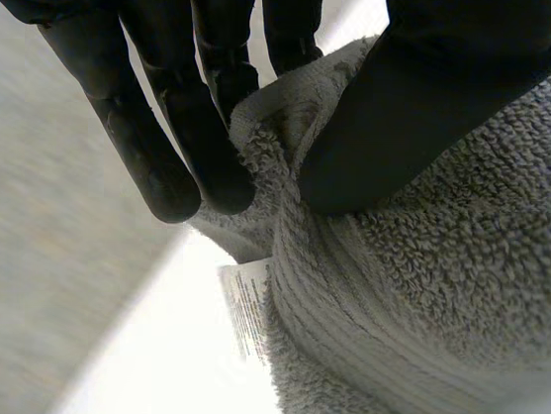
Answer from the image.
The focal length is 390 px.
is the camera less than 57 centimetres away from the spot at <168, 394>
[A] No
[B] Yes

B

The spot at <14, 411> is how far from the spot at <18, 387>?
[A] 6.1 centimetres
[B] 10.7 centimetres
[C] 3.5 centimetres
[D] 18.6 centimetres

C

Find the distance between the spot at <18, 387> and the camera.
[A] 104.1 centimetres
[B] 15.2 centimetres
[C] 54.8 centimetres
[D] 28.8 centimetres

C

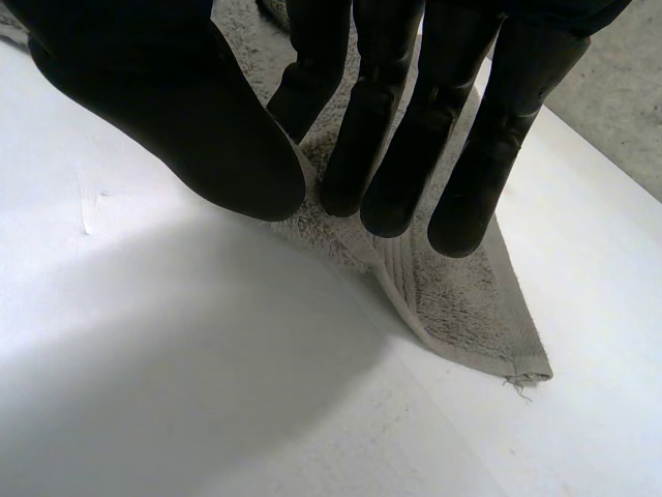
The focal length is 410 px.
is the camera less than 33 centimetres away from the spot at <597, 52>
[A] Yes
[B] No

B

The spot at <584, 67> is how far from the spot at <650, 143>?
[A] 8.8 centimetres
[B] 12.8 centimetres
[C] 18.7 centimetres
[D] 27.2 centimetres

B

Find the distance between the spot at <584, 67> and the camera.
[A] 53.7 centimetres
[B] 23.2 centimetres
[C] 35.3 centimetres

A

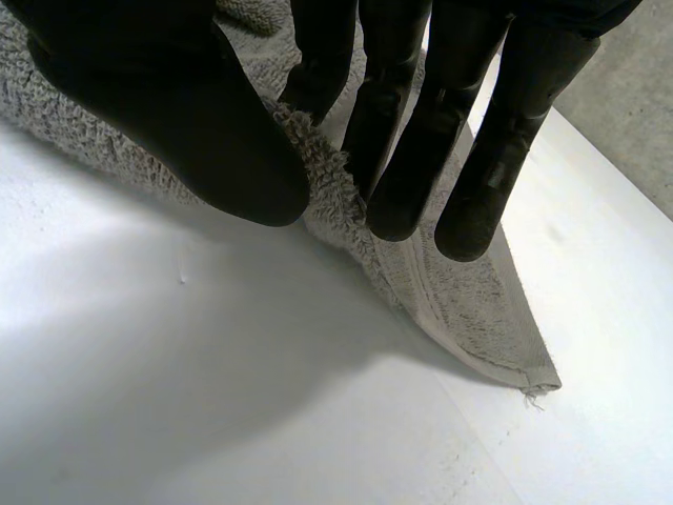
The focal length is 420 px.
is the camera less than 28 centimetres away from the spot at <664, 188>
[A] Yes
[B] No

B

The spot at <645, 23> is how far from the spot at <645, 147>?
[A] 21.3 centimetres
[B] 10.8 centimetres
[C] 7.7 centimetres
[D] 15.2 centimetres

D

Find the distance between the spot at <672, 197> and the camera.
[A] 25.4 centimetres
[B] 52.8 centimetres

B

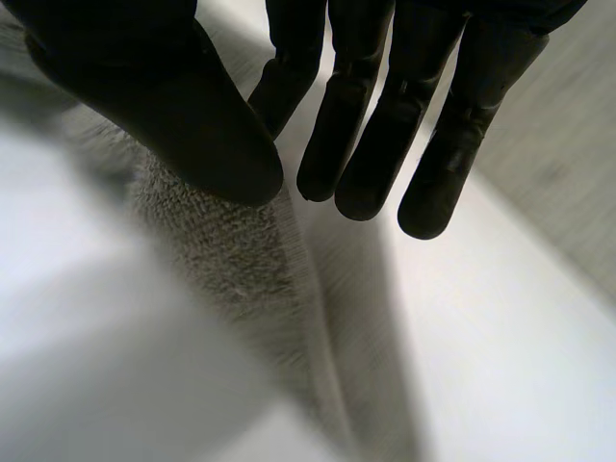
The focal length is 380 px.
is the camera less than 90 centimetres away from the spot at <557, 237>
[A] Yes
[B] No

A

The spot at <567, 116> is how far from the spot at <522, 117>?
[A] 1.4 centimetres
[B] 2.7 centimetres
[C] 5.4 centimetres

C

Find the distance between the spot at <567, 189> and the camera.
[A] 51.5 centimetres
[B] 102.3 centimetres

A

